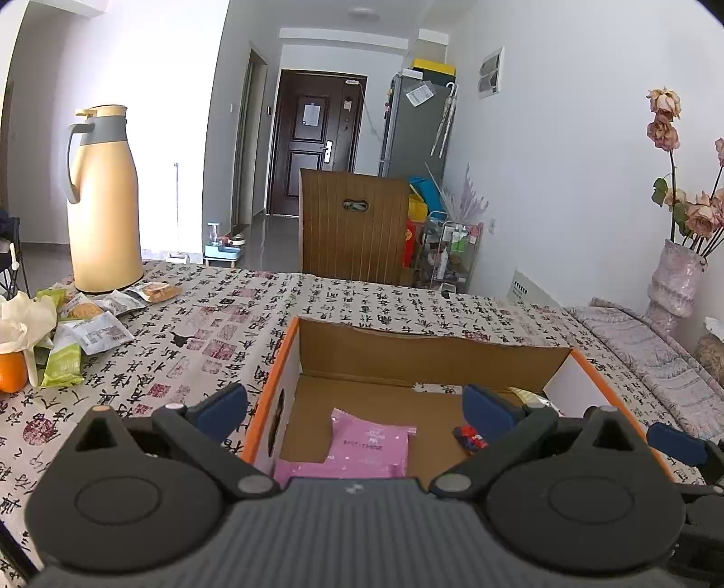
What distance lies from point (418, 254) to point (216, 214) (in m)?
1.922

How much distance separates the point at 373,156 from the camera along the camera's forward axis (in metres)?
4.297

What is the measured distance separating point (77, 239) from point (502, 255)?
1782 mm

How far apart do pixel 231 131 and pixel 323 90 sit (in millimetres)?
1879

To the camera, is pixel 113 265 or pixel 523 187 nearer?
pixel 113 265

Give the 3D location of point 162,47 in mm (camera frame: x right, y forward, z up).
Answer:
(-1556, 1793, 2058)

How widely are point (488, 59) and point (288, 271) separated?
7.356 ft

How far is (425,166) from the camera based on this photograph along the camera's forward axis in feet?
9.198

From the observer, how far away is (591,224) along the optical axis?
38.30 inches

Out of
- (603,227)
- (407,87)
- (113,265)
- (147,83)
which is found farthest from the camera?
(407,87)

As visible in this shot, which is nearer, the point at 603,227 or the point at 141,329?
the point at 141,329

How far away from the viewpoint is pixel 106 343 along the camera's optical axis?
31.6 cm

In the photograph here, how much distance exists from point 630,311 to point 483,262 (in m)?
1.327

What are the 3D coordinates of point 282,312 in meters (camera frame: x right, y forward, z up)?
(-0.104, 0.475, -0.014)

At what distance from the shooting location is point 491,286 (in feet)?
5.838

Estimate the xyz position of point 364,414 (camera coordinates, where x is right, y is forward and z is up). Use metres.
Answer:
(0.008, 0.315, -0.108)

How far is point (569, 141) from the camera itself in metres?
1.065

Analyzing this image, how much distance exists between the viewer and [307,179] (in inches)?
40.91

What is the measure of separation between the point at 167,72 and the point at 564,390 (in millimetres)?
3036

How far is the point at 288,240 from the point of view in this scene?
11.322ft

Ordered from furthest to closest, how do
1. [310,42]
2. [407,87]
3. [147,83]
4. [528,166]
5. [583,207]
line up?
[310,42], [407,87], [147,83], [528,166], [583,207]

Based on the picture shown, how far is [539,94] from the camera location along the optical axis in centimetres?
124.1

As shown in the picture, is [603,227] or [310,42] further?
[310,42]
